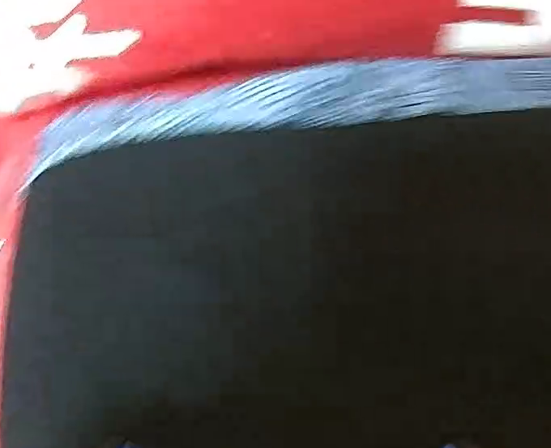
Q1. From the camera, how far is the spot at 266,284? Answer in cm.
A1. 15.9cm

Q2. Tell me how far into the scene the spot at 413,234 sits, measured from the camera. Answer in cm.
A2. 16.3cm

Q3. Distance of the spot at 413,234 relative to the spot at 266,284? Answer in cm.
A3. 5.2cm

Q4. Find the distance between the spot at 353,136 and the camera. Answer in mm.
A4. 183mm

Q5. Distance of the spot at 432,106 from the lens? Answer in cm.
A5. 18.8cm

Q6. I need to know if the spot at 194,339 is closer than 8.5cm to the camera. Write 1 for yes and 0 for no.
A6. 0

